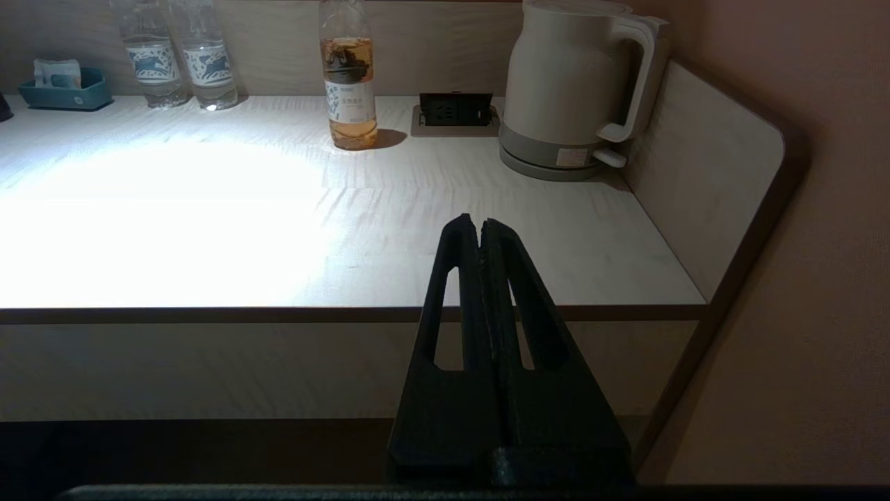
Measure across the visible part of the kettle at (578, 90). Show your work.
Real size ~ 16.9 cm
Edge pixels: (508, 74), (652, 108)
Size in pixels = sqrt((652 - 508)**2 + (108 - 74)**2) = 148 px
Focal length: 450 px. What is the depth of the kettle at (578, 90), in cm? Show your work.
Distance = focal length * real size / size in pixels = 450 * 16.9 / 148 = 51.4 cm
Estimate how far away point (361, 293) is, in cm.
39.6
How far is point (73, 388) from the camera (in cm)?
42.9
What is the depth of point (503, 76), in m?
0.78
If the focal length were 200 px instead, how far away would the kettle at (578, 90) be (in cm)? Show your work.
Distance = focal length * real size / size in pixels = 200 * 16.9 / 148 = 22.8 cm
